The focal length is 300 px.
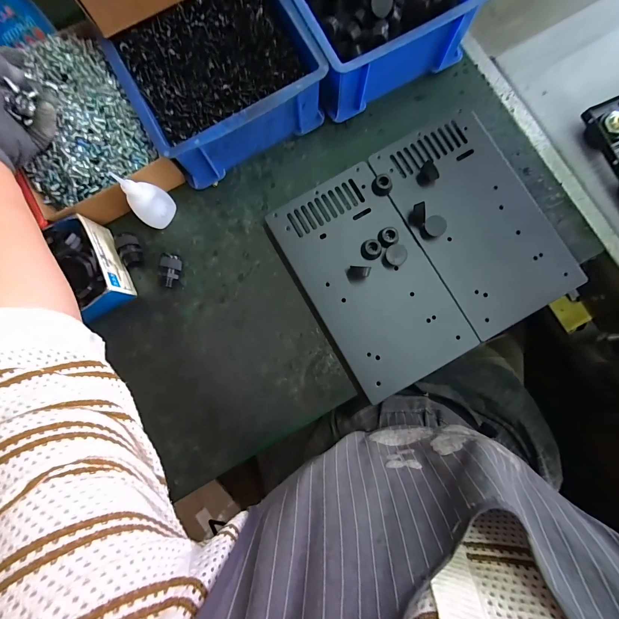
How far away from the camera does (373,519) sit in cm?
21.9

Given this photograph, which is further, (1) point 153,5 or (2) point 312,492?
(1) point 153,5

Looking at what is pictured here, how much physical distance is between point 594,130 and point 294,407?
51.0 cm

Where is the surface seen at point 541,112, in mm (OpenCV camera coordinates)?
(312, -264, 399)

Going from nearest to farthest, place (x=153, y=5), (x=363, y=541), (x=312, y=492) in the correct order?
(x=363, y=541), (x=312, y=492), (x=153, y=5)

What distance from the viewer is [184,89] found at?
0.35m

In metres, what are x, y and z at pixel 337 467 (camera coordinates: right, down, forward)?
(0.025, 0.143, 0.269)

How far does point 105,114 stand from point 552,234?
54.0cm

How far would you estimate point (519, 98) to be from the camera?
39.5 centimetres

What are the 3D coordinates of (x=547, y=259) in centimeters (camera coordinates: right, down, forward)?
(28.5, -5.9, 35.6)

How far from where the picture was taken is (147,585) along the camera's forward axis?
5.77 inches

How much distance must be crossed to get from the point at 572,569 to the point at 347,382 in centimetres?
22.7

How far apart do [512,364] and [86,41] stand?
0.83 metres

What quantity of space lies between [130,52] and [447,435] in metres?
0.54

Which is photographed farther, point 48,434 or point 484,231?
point 484,231

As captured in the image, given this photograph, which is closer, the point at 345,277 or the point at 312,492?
the point at 312,492

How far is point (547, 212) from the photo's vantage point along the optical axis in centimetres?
37.5

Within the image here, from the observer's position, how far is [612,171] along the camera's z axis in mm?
378

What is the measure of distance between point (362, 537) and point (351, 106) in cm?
45.7

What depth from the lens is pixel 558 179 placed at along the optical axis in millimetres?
383

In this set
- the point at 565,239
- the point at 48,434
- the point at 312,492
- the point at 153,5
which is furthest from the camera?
the point at 565,239

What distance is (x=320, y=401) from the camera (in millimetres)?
363

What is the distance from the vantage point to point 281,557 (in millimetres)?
180
